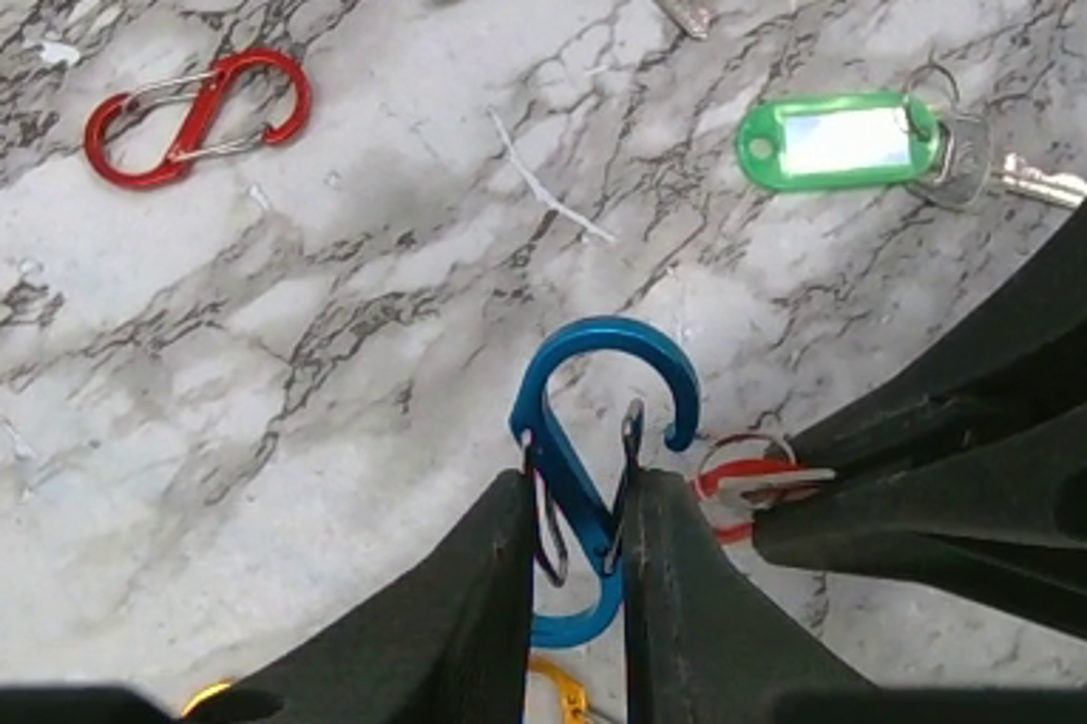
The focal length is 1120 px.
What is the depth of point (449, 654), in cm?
8.4
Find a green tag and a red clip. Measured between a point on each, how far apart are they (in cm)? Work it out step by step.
Green tag: at (864, 137), depth ≈ 26.5 cm
Red clip: at (208, 86), depth ≈ 24.8 cm
Gap in the image plane ≈ 15.0 cm
Depth gap = 26.5 - 24.8 = 1.7 cm
Total distance = sqrt(gap in the image plane^2 + depth gap^2) = sqrt(15.0^2 + 1.7^2) = 15.1 cm
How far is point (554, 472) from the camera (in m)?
0.14
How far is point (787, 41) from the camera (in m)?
0.27
